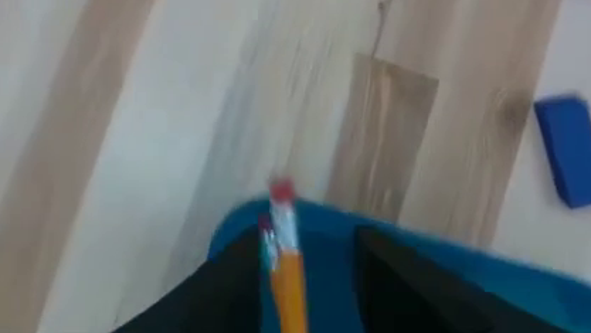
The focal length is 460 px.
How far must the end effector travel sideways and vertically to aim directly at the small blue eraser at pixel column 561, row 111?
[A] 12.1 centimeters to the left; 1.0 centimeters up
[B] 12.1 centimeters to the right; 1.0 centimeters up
B
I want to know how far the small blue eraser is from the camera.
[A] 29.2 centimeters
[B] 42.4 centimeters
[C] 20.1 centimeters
C
